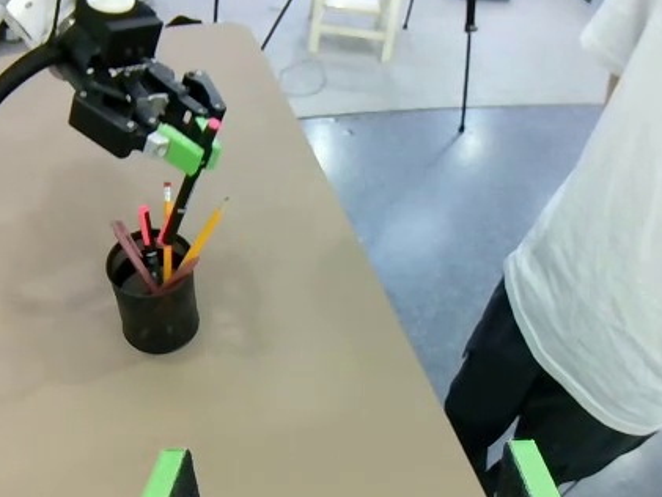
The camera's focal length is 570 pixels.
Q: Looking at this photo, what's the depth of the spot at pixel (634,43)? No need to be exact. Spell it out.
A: five hundred fifty-seven millimetres
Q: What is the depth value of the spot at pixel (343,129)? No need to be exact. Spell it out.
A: two thousand four hundred eighteen millimetres
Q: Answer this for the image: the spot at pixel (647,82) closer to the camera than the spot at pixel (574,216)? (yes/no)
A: yes
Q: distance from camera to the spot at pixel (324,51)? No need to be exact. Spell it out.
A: two thousand eight hundred sixty-seven millimetres
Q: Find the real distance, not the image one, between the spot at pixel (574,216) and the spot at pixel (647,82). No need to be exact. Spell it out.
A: one hundred ninety-seven millimetres
